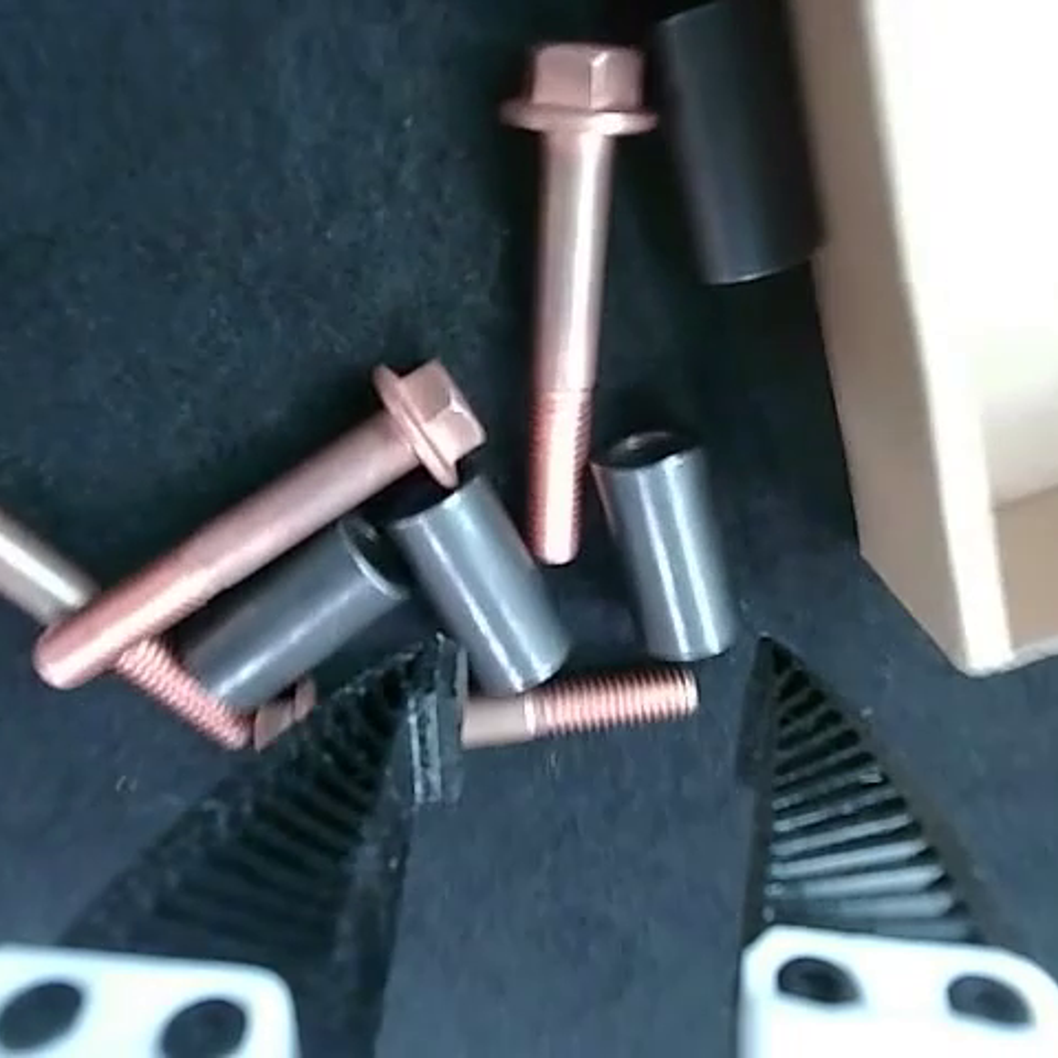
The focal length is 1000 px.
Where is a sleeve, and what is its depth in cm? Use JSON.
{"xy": [668, 545], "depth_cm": 16.6}
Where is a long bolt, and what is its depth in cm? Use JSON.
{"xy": [569, 287], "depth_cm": 14.9}
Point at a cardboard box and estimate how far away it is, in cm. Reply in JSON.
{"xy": [898, 331], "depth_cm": 13.0}
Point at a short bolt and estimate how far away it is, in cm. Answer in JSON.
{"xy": [578, 702], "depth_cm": 18.2}
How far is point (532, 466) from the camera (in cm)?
16.6
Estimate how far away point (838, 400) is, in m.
0.17
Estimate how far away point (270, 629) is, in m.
0.17
